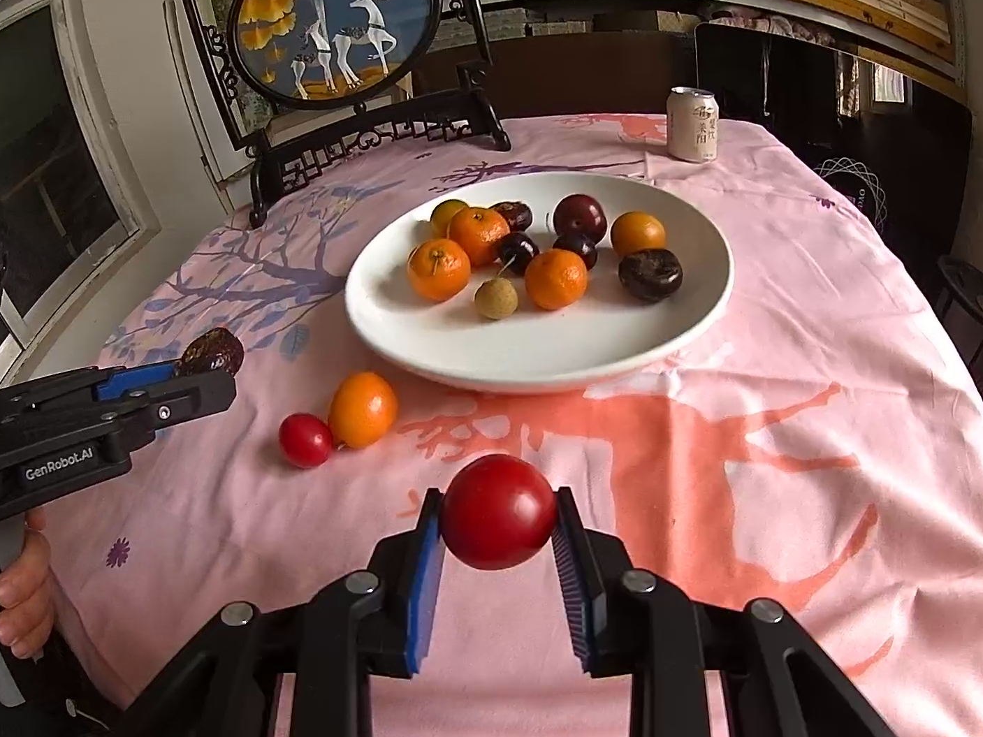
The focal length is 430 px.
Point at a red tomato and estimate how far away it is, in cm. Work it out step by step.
Location: (498, 505)
Endpoints: (471, 566), (524, 461)
Span in the image = √((524 − 471)² + (566 − 461)²) = 118 px
True span ≈ 3.1 cm
Distance = focal length × true span ÷ span in the image = 430 × 3.1 ÷ 118 = 11.3 cm
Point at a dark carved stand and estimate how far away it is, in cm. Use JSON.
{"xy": [451, 114], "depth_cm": 53.9}
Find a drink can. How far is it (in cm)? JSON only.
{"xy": [692, 108], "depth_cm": 37.8}
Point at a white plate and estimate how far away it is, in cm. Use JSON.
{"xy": [606, 335], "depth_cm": 23.7}
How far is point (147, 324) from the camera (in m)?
0.39
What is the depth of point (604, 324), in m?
0.24
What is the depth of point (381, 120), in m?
0.52
